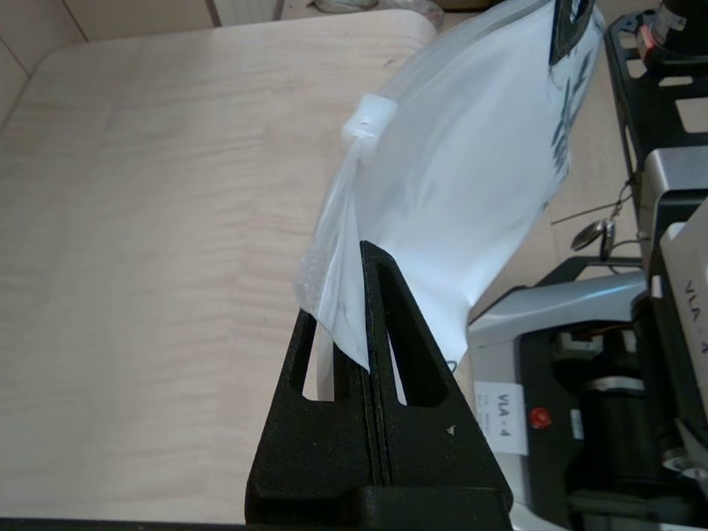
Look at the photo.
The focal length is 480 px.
Prompt: How far is the spot at pixel (180, 481) located from the spot at pixel (639, 185)? Use mm.
Response: 523

Prompt: How far is the spot at pixel (599, 304) located from the spot at pixel (236, 198)? Use mm.
Response: 677

Prompt: How far is the spot at pixel (106, 332) located from the spot at pixel (610, 317)? Use mm.
Response: 761

